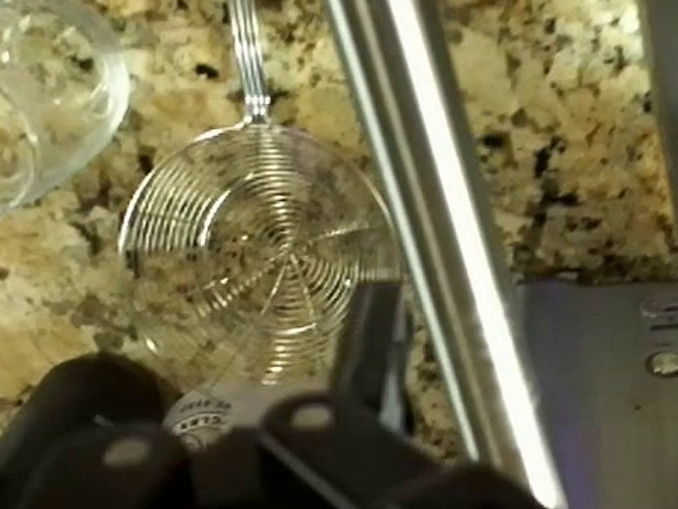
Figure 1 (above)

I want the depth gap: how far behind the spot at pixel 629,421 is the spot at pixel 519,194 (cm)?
9.5 centimeters

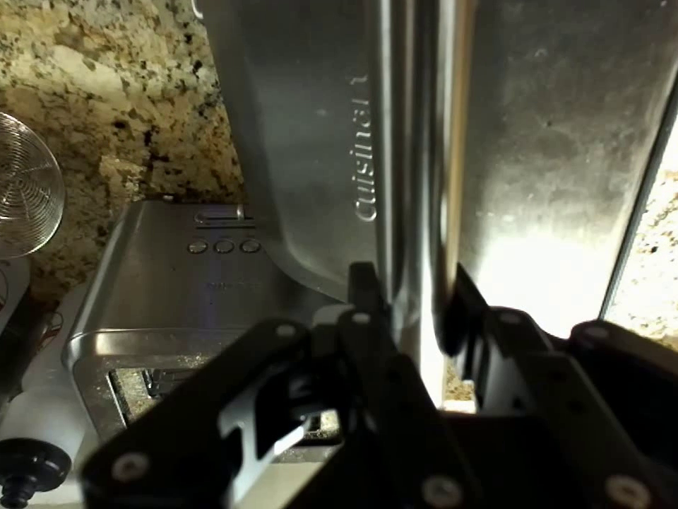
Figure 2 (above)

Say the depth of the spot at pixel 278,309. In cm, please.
40.2 centimeters

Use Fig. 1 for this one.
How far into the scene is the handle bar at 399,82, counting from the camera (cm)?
16.1 centimeters

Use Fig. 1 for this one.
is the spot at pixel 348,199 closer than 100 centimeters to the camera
Yes

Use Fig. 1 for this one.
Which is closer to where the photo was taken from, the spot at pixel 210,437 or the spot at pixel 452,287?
The spot at pixel 452,287

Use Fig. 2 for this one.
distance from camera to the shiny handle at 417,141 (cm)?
12.1 centimeters

